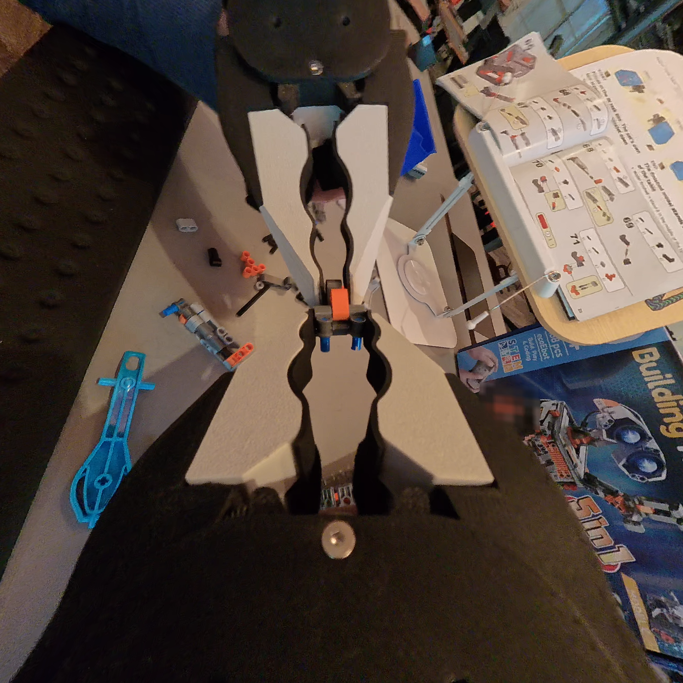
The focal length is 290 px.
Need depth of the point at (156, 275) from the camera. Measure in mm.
It's roughly 222 mm from the lens.

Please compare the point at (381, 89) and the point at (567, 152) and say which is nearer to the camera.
the point at (381, 89)

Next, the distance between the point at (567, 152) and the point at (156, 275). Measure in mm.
Approximately 434 mm.

